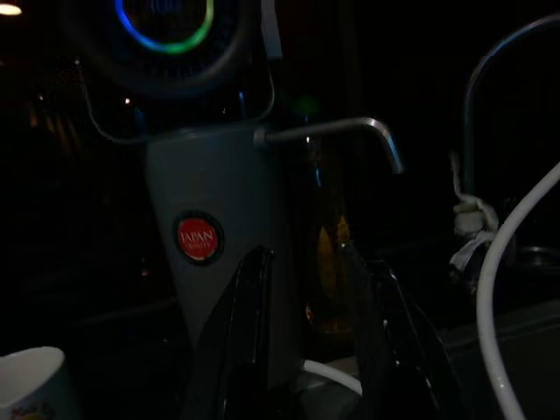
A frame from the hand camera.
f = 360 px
Camera-to-point at 170,255 range? The camera is 32.1 cm from the point at 170,255.
Estimate the extra distance from the camera to the point at 357,101 compared with the point at 216,353. The gap is 37.2 cm.
camera to the point at 377,300 longer than camera to the point at 478,327? no
Okay, the point at 262,269 versus the point at 375,128: which one's closer to the camera? Closer: the point at 262,269
How far is the point at 478,327 from the point at 377,300? That's roughly 24.4 cm.
Measure the point at 170,255 to the point at 262,269, straight line. Looks like 25.2 cm.
Measure the point at 357,101 to the point at 216,353, straight line. They're about 41.9 cm apart.
